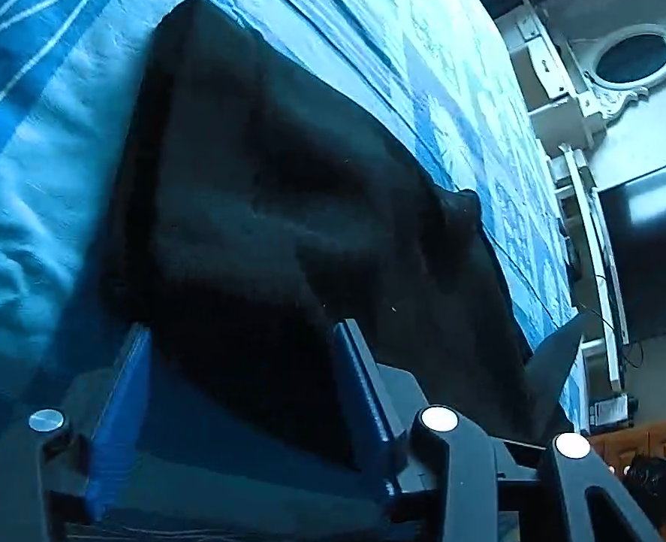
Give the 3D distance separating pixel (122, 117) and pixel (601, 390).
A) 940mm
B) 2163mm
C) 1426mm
B)
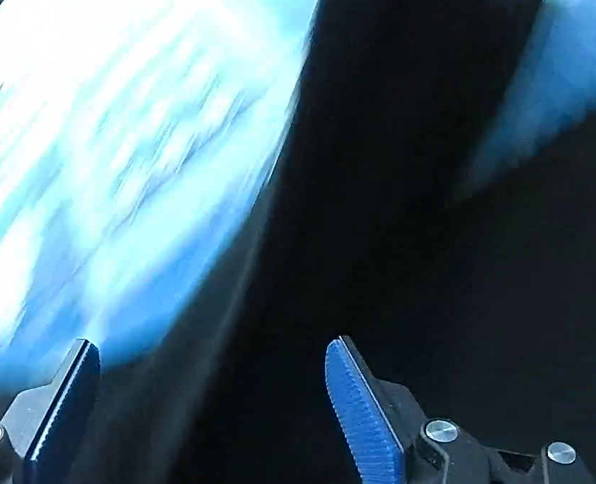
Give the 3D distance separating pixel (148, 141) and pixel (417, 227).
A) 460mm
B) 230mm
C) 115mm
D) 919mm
B)
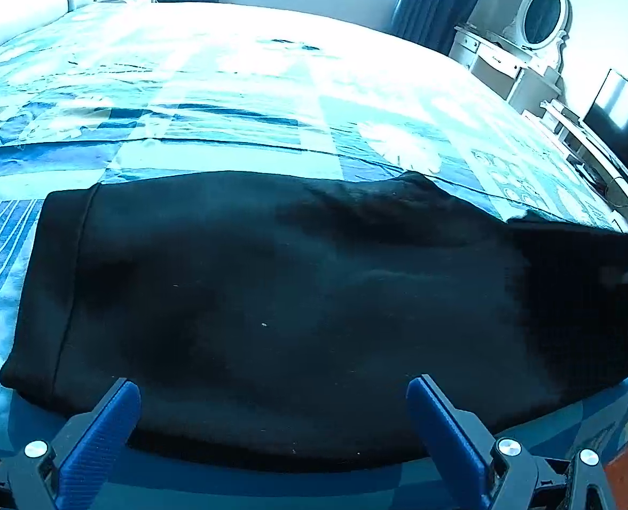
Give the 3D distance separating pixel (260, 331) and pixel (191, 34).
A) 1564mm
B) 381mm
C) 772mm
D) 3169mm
C)
